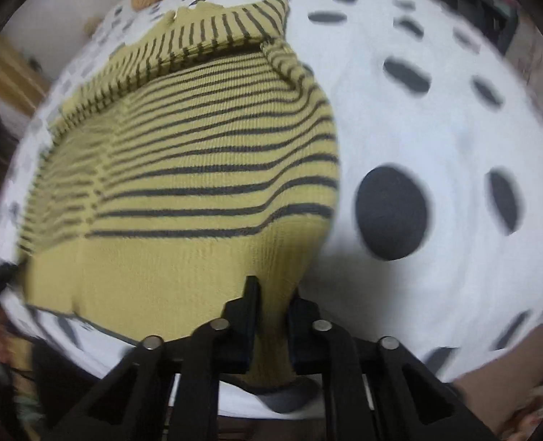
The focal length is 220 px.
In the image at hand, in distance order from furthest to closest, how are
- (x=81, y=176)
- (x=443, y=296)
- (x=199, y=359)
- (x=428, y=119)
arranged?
(x=81, y=176), (x=428, y=119), (x=443, y=296), (x=199, y=359)

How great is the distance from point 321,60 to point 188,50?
15.6 centimetres

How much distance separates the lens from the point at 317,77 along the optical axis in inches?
7.24

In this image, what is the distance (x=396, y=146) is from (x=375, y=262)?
9.3 cm

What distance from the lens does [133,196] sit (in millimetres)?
173

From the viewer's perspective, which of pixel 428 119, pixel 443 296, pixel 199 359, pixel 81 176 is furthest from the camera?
pixel 81 176

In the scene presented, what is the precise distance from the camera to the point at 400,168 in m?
0.14

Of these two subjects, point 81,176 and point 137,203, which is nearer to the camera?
point 137,203

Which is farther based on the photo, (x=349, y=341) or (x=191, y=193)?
(x=191, y=193)

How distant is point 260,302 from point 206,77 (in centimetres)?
23.2

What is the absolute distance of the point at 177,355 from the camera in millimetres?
63

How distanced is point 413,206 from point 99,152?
333 millimetres

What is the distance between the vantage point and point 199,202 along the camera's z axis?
15.7cm

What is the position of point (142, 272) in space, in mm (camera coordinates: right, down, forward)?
(-103, 41, 153)

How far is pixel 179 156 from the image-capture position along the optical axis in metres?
0.17

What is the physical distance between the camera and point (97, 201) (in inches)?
7.35

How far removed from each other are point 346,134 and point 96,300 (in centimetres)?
27.1

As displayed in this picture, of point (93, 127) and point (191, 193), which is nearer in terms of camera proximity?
point (191, 193)

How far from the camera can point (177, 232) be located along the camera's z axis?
0.15 meters

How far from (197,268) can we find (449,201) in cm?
19.1

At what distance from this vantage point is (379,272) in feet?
0.42

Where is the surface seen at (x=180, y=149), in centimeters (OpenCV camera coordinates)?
(-7.9, -6.2, 17.6)

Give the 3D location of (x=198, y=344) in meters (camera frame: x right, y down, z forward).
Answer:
(-0.025, 0.042, 0.064)
